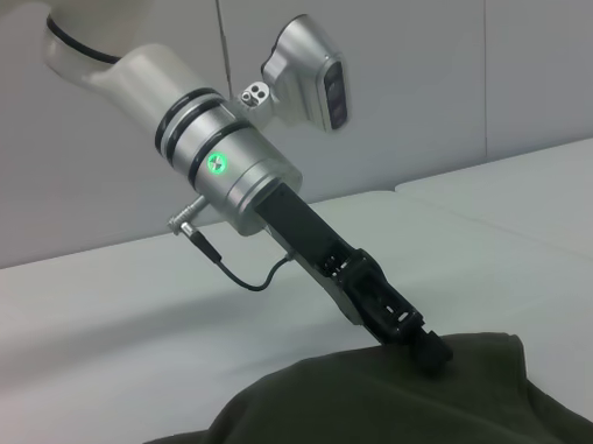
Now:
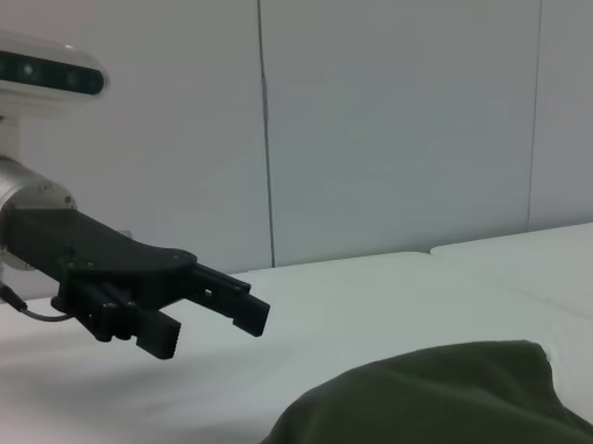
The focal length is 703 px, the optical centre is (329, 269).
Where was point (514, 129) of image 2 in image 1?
[466, 65]
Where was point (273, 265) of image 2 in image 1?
hidden
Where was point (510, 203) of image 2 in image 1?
[468, 136]
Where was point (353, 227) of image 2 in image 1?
[321, 172]
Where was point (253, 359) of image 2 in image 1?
[236, 301]
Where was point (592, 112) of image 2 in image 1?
[540, 42]
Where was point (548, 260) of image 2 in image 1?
[503, 188]
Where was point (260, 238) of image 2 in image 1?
hidden
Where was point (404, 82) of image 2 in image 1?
[358, 27]
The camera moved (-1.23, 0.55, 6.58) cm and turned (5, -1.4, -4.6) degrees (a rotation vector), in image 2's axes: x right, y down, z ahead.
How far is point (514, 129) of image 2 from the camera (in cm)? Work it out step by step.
In image 1: (466, 65)
Lens distortion: small
Without the rotation = (466, 65) rotated by (-5, 1.4, 4.6) degrees = (494, 141)
Disparity in x = 494 − 514 = -20 px
Pixels from centre = 494 − 329 = 165 px
Depth = (focal length × move right − pixels from centre × move ahead) ÷ disparity = (703 × (-1.23) − 165 × 6.58) ÷ (-20) = (-864.69 − 1085.7) ÷ (-20) = -1950.39 ÷ (-20) = 97.5 cm
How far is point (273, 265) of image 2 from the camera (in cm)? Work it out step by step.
In image 1: hidden, so can't triangulate
Depth ≈ 89.7 cm
